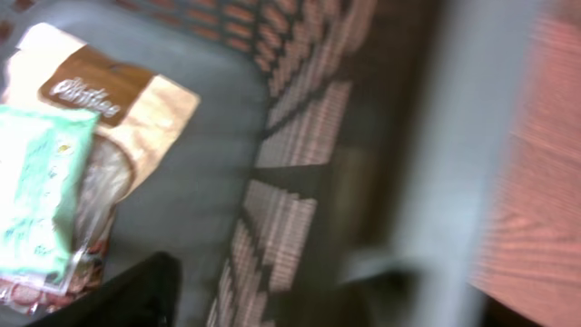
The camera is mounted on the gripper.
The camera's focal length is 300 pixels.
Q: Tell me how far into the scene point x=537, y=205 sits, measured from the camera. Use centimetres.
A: About 35.3 centimetres from the camera.
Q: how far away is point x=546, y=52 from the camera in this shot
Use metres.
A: It's 0.363 metres away.
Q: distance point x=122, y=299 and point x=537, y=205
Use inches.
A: Roughly 17.4 inches in a straight line.
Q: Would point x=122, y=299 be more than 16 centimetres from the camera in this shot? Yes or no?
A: no
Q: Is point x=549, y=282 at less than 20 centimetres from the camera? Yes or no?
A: no
